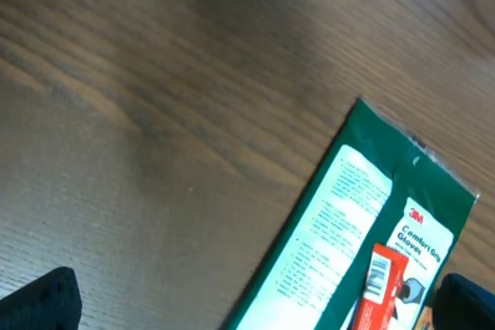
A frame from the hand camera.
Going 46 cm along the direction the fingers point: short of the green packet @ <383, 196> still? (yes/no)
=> No.
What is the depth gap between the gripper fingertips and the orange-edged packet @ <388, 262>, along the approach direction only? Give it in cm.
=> 16.5
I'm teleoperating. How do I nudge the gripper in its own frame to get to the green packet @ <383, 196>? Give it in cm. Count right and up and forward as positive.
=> [9.5, -9.4, 19.4]
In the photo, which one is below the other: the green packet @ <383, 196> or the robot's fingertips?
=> The robot's fingertips.
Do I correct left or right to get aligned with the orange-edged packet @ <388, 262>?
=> right
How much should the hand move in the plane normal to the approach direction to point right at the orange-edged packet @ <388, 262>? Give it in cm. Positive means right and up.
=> [9.7, -13.4]
